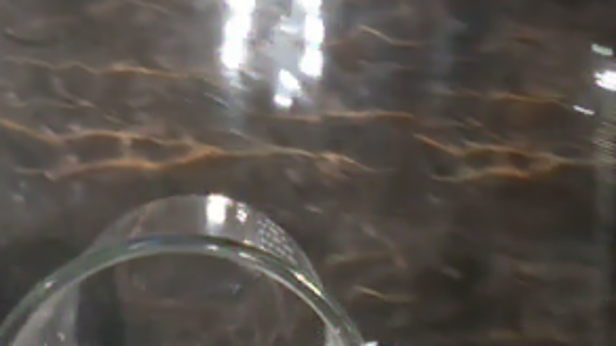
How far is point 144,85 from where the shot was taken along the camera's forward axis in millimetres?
470

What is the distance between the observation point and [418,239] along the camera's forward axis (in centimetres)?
57.6

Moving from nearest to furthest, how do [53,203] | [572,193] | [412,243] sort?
[53,203] → [412,243] → [572,193]

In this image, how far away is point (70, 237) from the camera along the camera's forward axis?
449 mm

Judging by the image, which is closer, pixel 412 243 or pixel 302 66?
pixel 302 66

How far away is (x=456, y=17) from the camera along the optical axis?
23.16 inches

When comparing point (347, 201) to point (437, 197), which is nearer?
point (347, 201)

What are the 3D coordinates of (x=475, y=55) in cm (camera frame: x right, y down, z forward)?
(10.1, -7.1, 59.7)

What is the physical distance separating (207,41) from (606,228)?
325 mm

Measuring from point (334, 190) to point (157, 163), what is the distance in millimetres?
112

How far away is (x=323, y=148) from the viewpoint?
535mm

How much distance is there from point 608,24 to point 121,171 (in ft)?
1.203

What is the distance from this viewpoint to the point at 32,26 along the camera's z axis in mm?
435

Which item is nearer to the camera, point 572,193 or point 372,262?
point 372,262

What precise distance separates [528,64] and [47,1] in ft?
1.049

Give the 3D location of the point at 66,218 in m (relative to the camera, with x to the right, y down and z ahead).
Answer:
(-0.115, 0.022, 0.448)

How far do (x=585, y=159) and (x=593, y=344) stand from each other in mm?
124

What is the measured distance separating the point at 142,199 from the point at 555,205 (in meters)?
0.295

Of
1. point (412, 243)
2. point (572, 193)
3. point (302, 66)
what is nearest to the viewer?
point (302, 66)

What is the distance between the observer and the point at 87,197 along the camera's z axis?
1.488 feet

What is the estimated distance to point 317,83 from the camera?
530 millimetres

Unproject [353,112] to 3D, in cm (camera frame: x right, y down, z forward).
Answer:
(2.5, -3.4, 54.6)

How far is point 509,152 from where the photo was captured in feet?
2.023
